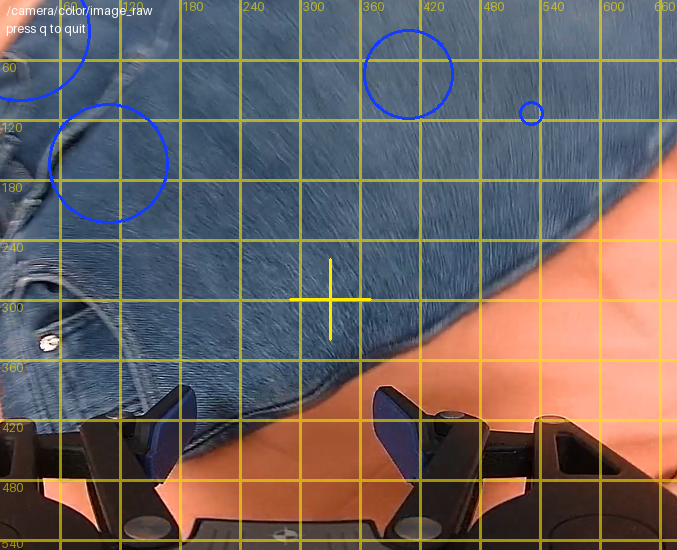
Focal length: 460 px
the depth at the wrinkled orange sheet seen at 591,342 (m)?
0.150 m
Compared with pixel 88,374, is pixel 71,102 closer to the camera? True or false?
false
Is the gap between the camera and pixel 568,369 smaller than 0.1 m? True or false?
false
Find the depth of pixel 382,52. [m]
0.180 m
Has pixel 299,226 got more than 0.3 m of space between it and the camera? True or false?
false
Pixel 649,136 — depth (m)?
0.153 m
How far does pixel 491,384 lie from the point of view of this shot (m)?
0.159 m
